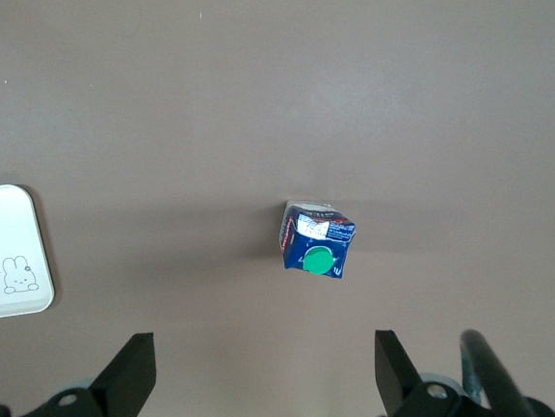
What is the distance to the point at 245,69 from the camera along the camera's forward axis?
1.899 ft

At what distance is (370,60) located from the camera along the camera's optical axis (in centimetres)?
56.9

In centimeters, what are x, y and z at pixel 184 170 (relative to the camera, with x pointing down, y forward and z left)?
(-6.2, 61.0, 15.1)

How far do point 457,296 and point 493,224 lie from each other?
0.451ft

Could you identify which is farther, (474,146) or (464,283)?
(464,283)

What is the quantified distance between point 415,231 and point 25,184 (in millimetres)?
650

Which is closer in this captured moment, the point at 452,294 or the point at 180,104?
the point at 180,104

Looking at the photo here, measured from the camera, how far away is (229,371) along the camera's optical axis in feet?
2.196

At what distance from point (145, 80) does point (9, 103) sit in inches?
8.77

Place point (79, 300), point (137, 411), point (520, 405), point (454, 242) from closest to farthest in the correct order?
point (520, 405) → point (137, 411) → point (454, 242) → point (79, 300)

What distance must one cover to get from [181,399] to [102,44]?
0.615 meters

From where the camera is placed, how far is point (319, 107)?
585 mm

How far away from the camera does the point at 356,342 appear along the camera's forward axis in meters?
0.652

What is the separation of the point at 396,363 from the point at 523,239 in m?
0.613

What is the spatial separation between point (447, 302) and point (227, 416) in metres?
0.443

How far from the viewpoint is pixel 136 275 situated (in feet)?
2.111

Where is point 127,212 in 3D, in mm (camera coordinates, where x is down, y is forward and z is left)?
(7, 625, 248)

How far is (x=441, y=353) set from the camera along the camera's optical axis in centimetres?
65.0

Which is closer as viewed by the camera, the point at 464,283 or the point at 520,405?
the point at 520,405

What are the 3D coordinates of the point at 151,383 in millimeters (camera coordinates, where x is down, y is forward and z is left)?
(72, 155, 52)

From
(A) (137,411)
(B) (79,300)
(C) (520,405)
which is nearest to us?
(C) (520,405)

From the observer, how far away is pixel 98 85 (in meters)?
0.591

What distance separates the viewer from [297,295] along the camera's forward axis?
0.640m
